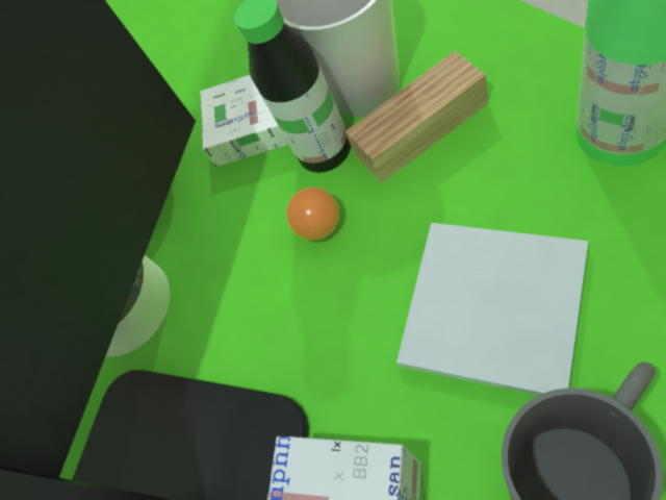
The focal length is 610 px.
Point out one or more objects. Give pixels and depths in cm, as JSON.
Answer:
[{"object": "tile", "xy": [495, 308], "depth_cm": 41.4}, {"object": "box", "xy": [237, 122], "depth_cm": 53.5}, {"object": "mug", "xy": [583, 446], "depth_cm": 36.7}, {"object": "ball", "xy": [312, 214], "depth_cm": 45.7}]

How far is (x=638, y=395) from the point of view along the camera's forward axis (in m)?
0.304

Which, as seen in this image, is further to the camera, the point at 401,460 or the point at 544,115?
the point at 544,115

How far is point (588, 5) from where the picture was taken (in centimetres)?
36.3

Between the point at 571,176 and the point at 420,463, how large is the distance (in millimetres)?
233

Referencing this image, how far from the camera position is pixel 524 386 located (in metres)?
0.386

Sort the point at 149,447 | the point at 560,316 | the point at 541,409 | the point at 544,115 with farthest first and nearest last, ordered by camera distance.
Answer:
the point at 544,115
the point at 149,447
the point at 560,316
the point at 541,409

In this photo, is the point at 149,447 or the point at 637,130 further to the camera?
the point at 149,447

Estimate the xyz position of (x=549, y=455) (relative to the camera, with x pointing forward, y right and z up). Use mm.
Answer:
(369, 131, -124)

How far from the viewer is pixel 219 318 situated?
48.4cm

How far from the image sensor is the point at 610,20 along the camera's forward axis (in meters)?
0.347

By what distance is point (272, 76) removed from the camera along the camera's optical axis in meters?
0.423

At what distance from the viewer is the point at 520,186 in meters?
0.460

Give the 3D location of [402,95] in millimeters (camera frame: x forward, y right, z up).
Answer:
(489, 55, 123)

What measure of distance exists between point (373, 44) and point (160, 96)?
0.568ft

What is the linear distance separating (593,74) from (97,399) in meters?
0.428

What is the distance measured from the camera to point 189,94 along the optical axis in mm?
610

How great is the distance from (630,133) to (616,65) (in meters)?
0.065
